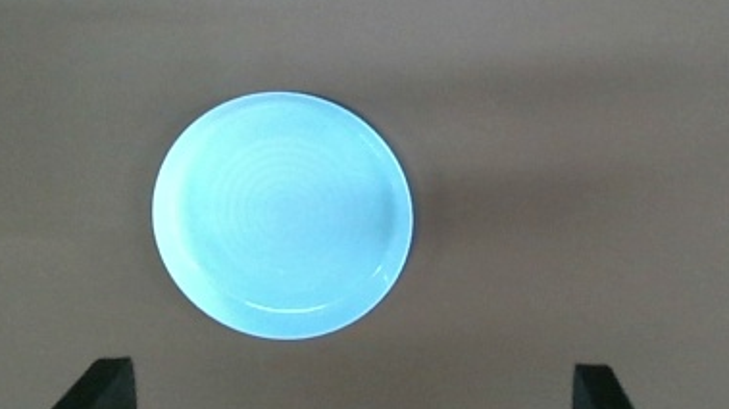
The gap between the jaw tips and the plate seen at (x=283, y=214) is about 15.4in.
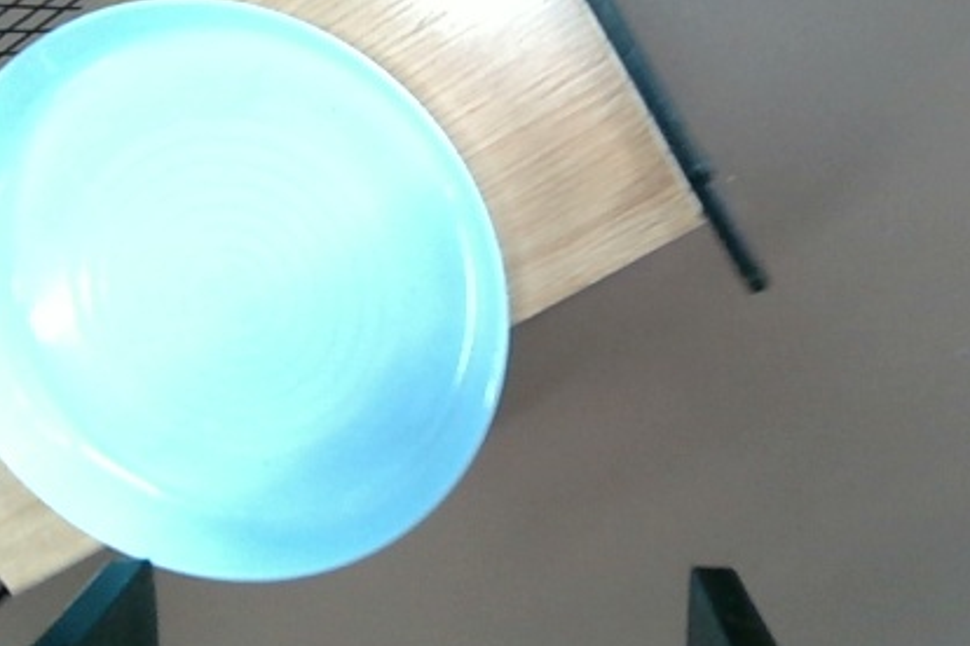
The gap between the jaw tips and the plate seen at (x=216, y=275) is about 6.3in.
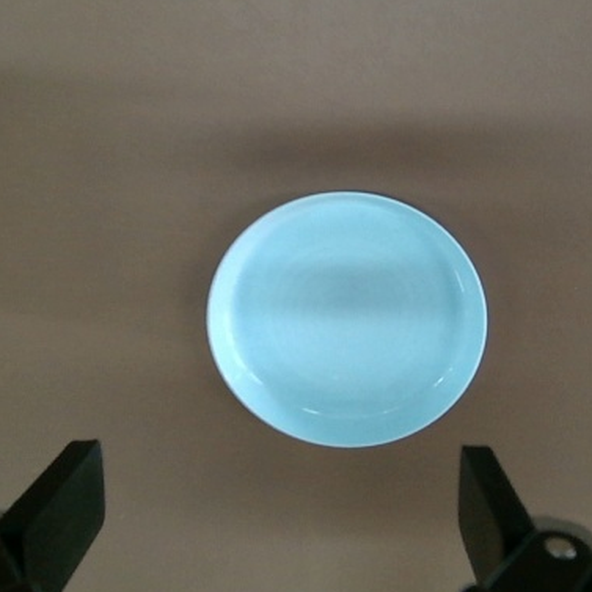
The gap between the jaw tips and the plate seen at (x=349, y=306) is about 10.1in.
